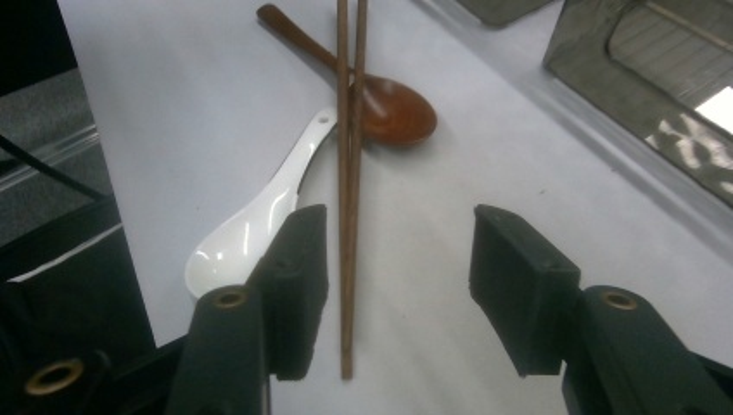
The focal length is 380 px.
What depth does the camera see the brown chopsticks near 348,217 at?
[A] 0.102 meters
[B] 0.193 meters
B
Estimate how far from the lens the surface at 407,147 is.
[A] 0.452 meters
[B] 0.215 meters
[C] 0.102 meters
B
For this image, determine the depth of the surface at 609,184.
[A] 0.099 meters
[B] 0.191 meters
B
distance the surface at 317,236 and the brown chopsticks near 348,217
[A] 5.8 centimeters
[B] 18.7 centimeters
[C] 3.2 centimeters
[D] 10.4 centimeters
D
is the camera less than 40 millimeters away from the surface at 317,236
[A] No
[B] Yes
A
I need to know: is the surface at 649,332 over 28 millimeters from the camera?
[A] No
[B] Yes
B
